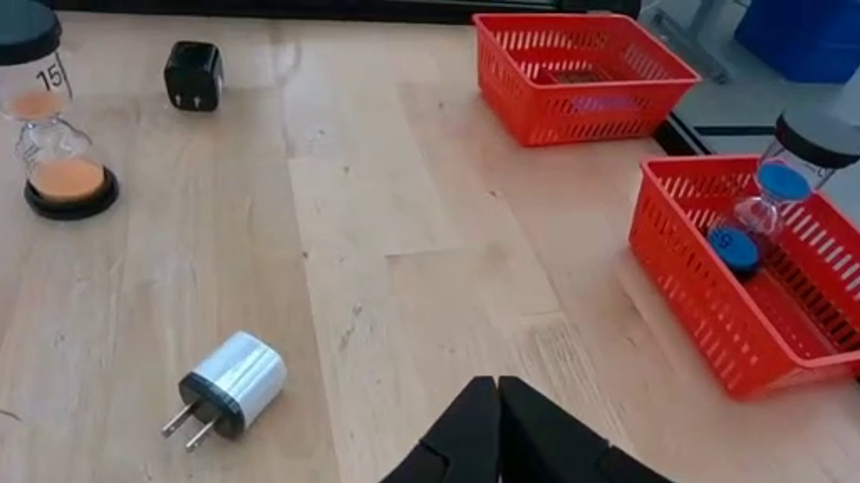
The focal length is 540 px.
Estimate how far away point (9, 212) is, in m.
0.30
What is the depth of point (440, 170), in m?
0.38
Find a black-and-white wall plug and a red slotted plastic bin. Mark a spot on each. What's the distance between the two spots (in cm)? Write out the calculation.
Black-and-white wall plug: at (228, 388), depth ≈ 22.0 cm
Red slotted plastic bin: at (832, 312), depth ≈ 32.0 cm
Difference in the image plane ≈ 32.0 cm
Depth difference = 32.0 - 22.0 = 10.0 cm
Total distance = sqrt(difference in the image plane^2 + depth difference^2) = sqrt(32.0^2 + 10.0^2) = 33.5 cm
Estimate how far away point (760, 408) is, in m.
0.29
